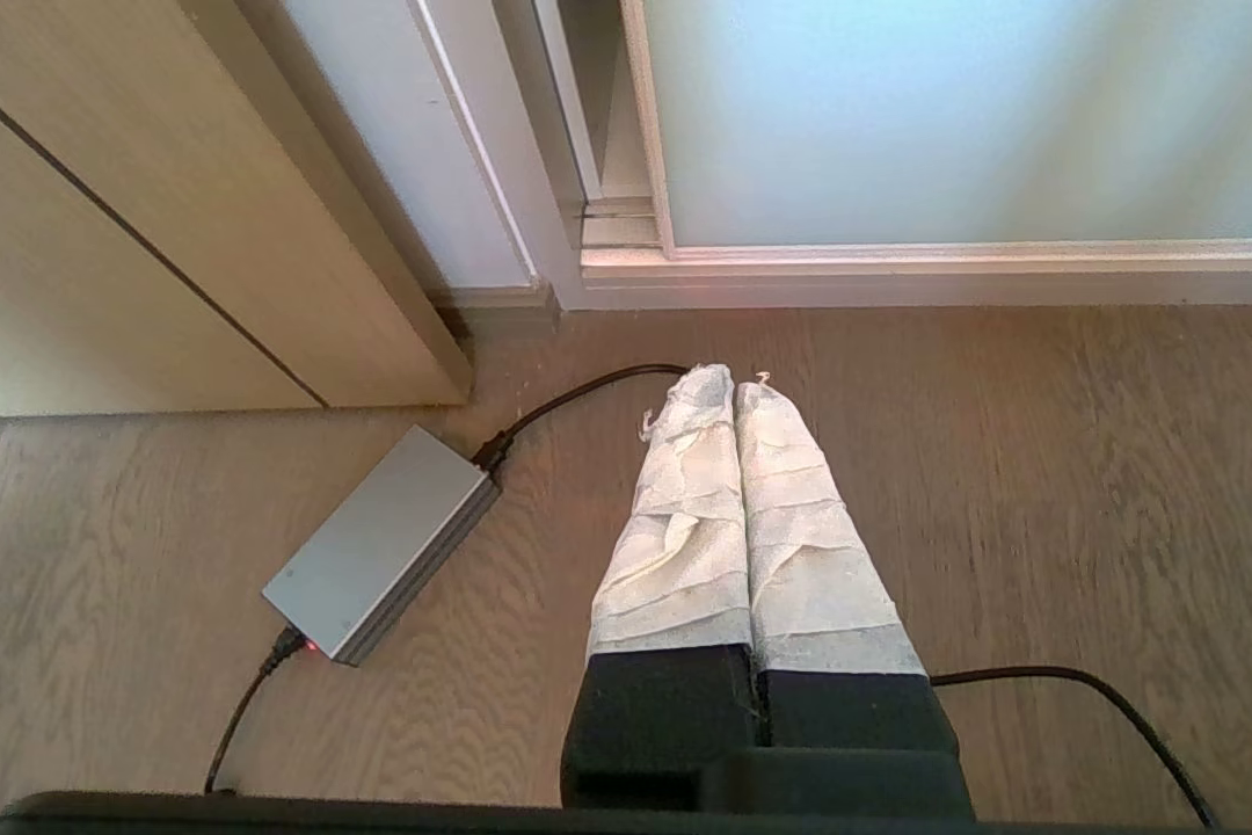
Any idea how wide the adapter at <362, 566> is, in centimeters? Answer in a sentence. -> Width-wise, the adapter at <362, 566> comes in at 10.6 cm.
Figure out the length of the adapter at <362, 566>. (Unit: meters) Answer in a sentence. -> End to end, the adapter at <362, 566> spans about 0.204 m.
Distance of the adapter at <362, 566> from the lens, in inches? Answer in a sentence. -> The distance between the lens and the adapter at <362, 566> is 26.9 in.
